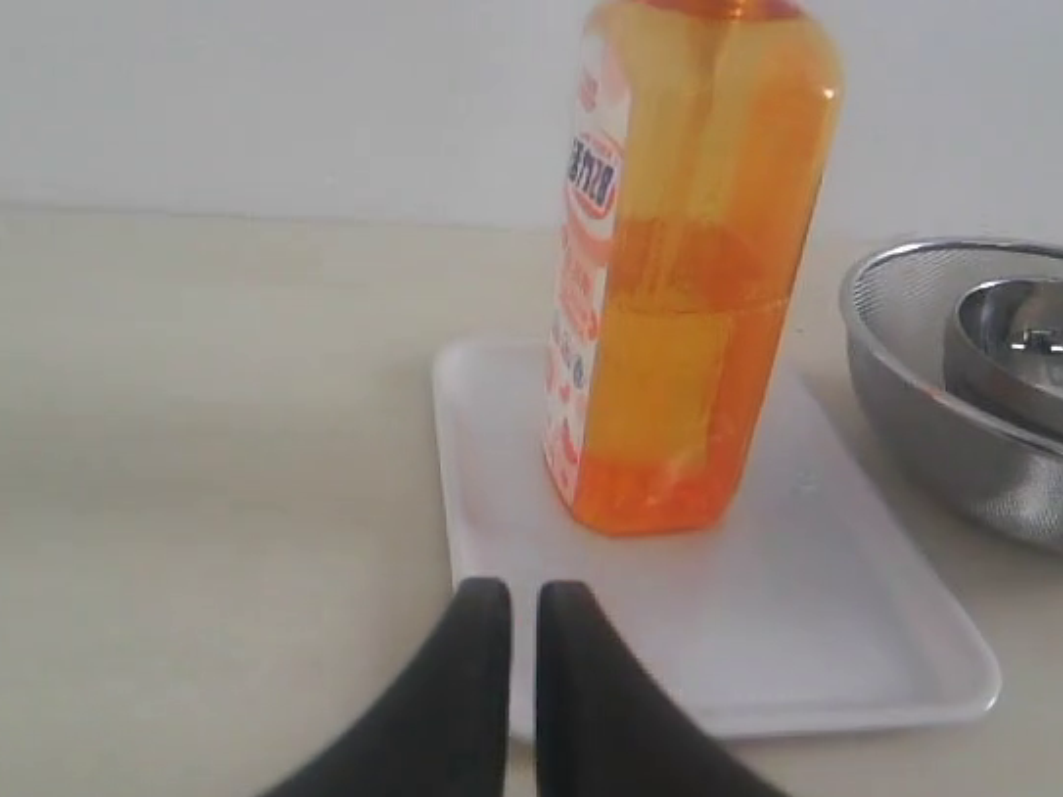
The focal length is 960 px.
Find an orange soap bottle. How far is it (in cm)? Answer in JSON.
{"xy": [699, 294], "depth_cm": 34.6}
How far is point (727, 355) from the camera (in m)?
0.361
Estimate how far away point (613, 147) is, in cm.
32.6
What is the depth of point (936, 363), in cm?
48.8
